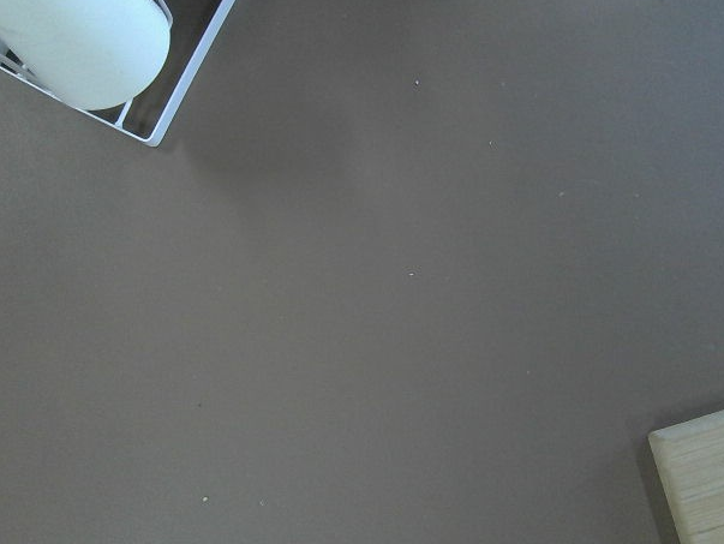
distance from camera to point column 214, row 157? Report lengths in centimetres. Number only.
39.5
distance from camera to point column 4, row 1? Report lengths in centimetres. Number only.
23.7
distance from camera to point column 641, row 132? Report lengths in centimetres. Number only.
38.8
